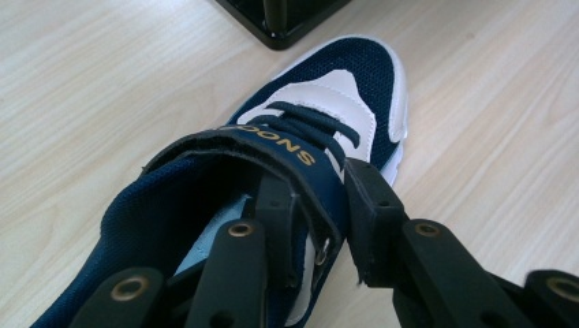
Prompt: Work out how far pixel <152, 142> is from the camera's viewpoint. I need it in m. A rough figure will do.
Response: About 0.20 m from the camera.

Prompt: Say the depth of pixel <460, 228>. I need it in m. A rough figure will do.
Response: It's roughly 0.18 m from the lens.

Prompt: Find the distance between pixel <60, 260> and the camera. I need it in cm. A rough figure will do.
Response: Looks like 17 cm.

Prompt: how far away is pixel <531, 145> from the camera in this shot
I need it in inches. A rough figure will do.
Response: Maybe 8 in.

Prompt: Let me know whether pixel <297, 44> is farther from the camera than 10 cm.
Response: Yes

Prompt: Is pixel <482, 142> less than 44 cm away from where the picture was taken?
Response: Yes

